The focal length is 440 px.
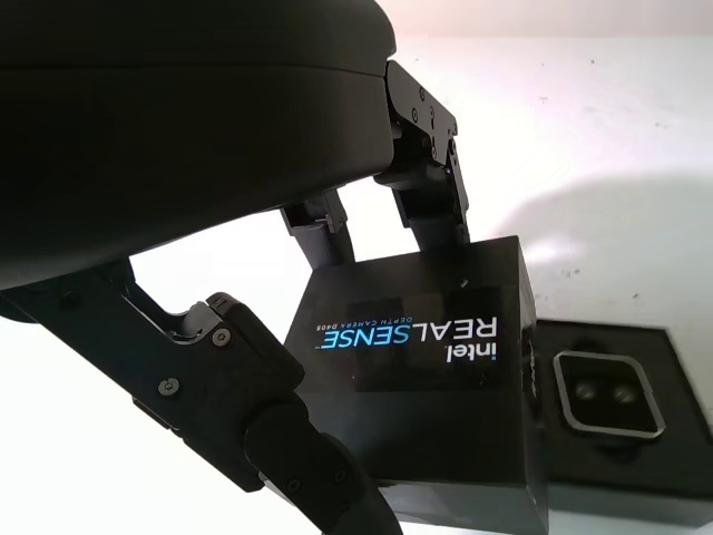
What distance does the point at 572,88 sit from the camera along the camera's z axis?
395 millimetres

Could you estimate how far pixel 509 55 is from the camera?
0.450 m

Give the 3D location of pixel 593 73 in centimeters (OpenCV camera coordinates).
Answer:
(22.3, -17.9, 40.7)

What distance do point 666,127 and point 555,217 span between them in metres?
0.143

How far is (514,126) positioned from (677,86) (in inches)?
6.06

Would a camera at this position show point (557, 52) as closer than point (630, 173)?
No

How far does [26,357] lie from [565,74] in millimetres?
491

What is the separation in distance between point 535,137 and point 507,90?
77 millimetres

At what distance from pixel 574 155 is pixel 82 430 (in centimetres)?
37.9

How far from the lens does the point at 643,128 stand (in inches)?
13.73

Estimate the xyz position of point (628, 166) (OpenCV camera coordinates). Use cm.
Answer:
(20.4, -7.3, 32.5)

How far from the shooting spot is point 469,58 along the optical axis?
456 millimetres

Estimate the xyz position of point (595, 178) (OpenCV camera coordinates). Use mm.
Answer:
(176, -63, 321)

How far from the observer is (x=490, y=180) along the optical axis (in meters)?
0.330

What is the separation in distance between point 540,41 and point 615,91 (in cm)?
11.8

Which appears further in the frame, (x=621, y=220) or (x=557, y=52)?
(x=557, y=52)

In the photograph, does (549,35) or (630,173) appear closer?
(630,173)

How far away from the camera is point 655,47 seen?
1.389ft

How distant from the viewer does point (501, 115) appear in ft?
1.246

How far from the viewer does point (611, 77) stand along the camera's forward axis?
39.9cm

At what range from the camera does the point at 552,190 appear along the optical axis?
12.50 inches
